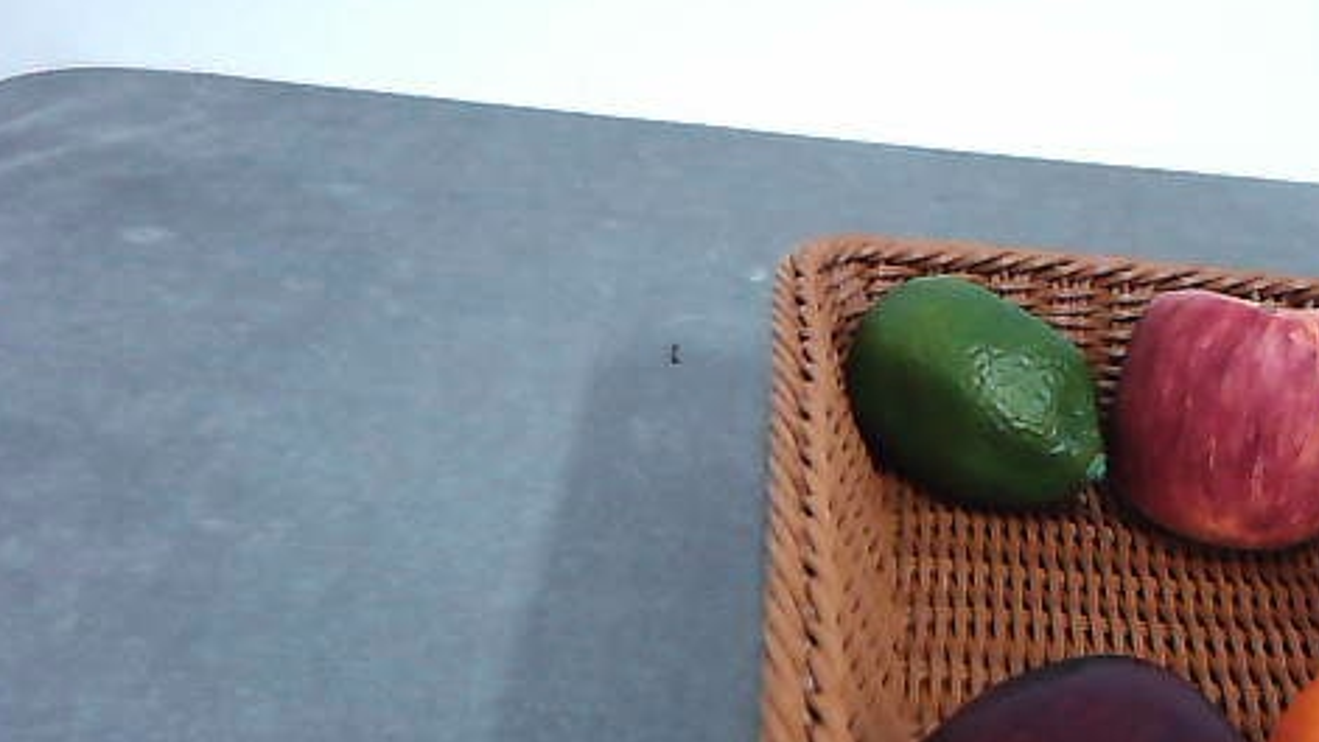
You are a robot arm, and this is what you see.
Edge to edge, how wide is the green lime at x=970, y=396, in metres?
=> 0.078 metres
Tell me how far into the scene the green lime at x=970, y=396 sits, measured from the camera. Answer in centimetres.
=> 34.9 centimetres
